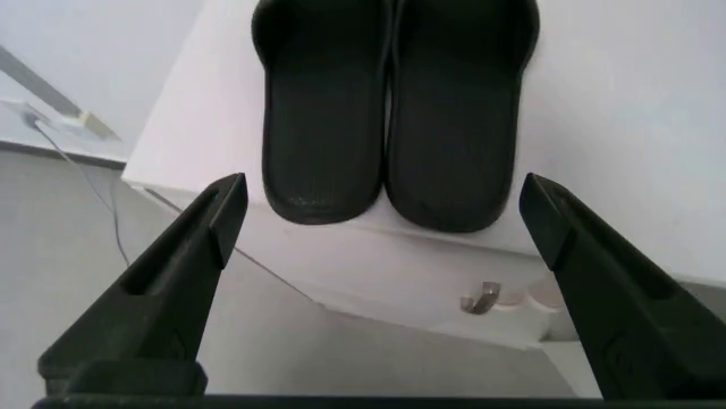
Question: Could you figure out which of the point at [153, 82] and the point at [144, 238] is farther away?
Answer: the point at [144, 238]

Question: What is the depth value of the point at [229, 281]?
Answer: approx. 0.93 m

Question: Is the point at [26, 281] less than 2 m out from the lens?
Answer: yes

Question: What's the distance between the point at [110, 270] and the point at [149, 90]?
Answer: approx. 0.75 m

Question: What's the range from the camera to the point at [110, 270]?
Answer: approx. 0.97 m

